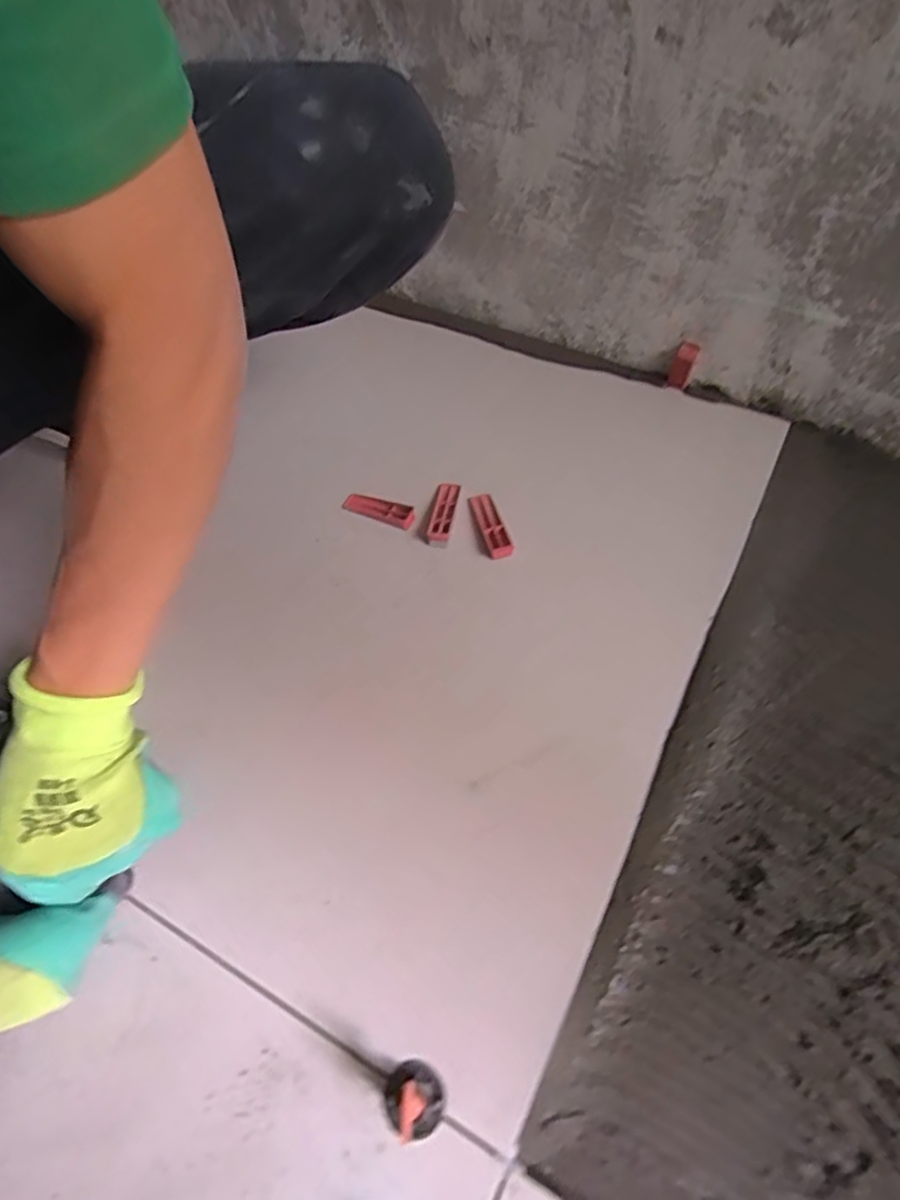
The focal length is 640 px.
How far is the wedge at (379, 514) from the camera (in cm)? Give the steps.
Endpoints: (344, 501), (414, 520)
Physical size ≈ 6.7 cm
Size in pixels = √((414 − 344)² + (520 − 501)²) = 73 px
Depth = focal length × physical size / size in pixels = 640 × 6.7 / 73 = 58.7 cm
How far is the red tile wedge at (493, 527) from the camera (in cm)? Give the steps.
Endpoints: (476, 495), (503, 558)
Physical size ≈ 6.2 cm
Size in pixels = √((503 − 476)² + (558 − 495)²) = 69 px
Depth = focal length × physical size / size in pixels = 640 × 6.2 / 69 = 57.5 cm
